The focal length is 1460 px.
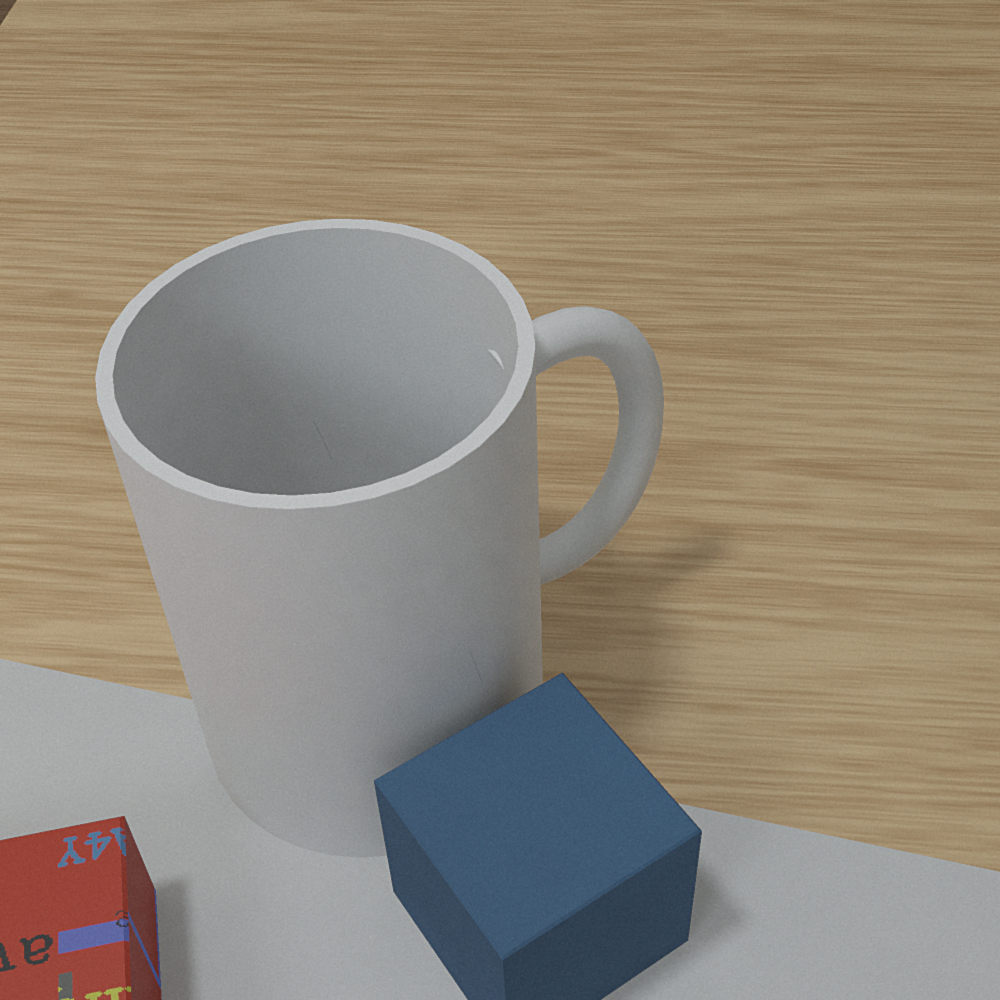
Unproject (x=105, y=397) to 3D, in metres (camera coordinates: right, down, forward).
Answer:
(-0.069, -0.018, 0.255)

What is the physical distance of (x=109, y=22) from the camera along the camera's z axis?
22.46 inches

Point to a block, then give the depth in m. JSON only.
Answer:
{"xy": [539, 852], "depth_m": 0.265}

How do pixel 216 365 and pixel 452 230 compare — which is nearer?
pixel 216 365

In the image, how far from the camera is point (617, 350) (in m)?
0.296

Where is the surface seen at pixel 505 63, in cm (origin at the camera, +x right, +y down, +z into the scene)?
(0.2, -16.1, 53.9)

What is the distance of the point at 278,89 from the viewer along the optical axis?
53.2cm

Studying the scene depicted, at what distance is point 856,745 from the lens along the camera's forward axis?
13.03 inches

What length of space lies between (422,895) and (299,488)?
99mm

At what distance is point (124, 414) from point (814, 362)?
223 millimetres

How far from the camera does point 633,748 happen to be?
33.2cm

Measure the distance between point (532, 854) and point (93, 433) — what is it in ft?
0.675

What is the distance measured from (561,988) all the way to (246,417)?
0.133 metres

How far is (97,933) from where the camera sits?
0.271 meters

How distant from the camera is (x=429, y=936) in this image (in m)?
0.297

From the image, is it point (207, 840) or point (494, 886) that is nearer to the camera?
point (494, 886)

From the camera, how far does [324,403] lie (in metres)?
0.320

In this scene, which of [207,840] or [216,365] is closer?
[216,365]
